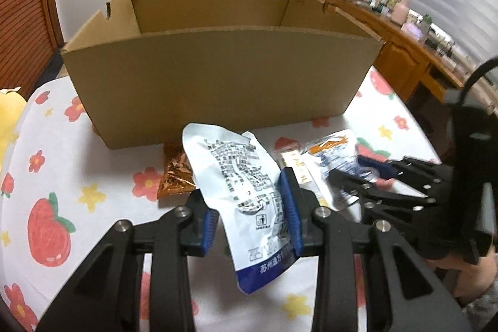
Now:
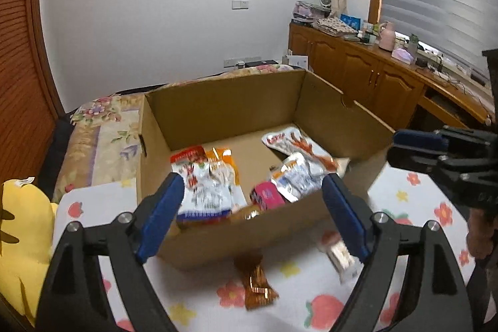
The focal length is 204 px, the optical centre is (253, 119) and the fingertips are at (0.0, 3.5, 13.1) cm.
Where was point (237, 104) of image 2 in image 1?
[217, 5]
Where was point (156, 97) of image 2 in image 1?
out of view
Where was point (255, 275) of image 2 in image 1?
[178, 159]
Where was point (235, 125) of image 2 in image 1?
[212, 26]
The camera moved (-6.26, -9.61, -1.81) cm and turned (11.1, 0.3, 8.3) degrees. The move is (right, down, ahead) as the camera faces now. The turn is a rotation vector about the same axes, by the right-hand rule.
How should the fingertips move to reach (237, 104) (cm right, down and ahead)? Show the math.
Match in image 1: (217, 5)
Lens distortion: too large to triangulate
Depth by eye ≈ 36.4 cm
Right of the camera = (x - centre x) · depth / focal length = (237 - 253) · 36.4 / 204 = -2.9 cm
Down from the camera = (y - centre y) · depth / focal length = (104 - 119) · 36.4 / 204 = -2.7 cm
Offset = (right, down, depth) - fingertips = (-2.9, -2.7, 36.4) - (0.0, 3.5, 13.1) = (-2.9, -6.2, 23.3) cm
Between the fingers? no
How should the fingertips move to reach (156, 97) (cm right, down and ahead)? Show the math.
Match in image 1: out of view, so can't triangulate
Depth by eye ≈ 29.4 cm
Right of the camera ≈ -15.4 cm
Down from the camera ≈ -3.5 cm
Offset = (right, down, depth) - fingertips = (-15.4, -3.5, 29.4) - (0.0, 3.5, 13.1) = (-15.4, -7.0, 16.3) cm
Between the fingers? no
